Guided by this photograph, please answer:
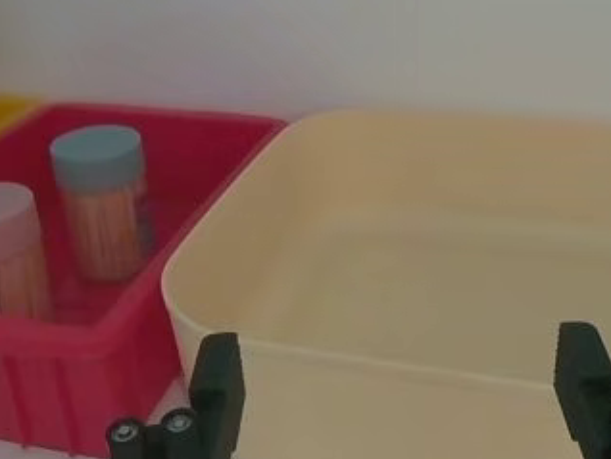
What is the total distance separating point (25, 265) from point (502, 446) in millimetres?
247

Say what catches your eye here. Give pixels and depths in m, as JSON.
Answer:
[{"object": "red bin", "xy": [0, 363], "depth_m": 0.328}]

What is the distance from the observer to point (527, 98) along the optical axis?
467mm

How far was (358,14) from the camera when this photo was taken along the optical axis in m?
0.48

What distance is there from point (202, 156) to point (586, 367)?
0.41 m

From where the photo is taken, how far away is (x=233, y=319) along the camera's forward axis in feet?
1.32

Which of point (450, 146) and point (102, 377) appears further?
point (450, 146)

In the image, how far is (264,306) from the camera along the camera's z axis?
431 mm

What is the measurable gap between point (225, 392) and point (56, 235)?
372 millimetres

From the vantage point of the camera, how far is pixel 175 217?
51.4cm

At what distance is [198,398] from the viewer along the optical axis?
0.521ft

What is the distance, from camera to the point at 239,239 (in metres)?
0.40

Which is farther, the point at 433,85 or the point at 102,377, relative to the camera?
the point at 433,85

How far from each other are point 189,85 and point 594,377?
45.0 centimetres

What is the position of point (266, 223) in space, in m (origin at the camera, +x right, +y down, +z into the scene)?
(-0.022, -0.004, 0.435)

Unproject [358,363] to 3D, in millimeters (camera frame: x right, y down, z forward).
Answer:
(19, 48, 272)

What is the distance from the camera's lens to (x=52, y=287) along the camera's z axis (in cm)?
45.7

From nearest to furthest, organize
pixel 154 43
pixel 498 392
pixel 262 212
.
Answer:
1. pixel 498 392
2. pixel 262 212
3. pixel 154 43
